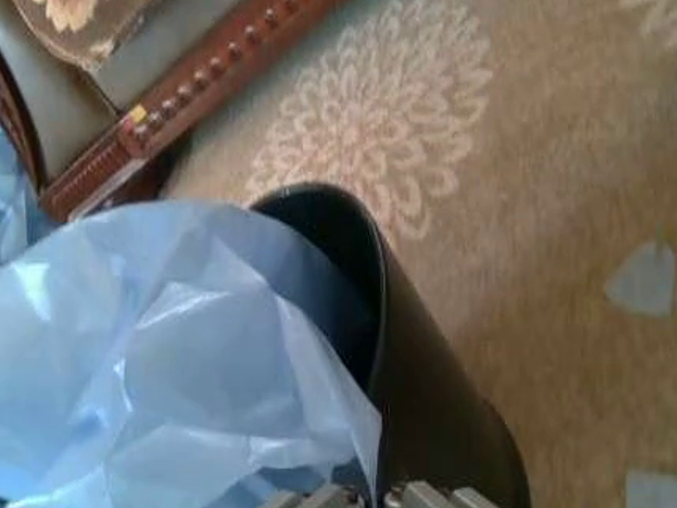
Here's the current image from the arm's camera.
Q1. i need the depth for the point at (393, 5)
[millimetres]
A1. 880 mm

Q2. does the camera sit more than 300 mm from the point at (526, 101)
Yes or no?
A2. yes

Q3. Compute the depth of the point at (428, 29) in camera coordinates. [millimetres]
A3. 800 mm

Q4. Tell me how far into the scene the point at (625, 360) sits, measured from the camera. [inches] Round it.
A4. 17 in

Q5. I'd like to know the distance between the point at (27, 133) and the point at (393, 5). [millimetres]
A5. 686 mm

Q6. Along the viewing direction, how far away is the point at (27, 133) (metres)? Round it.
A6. 0.95 m

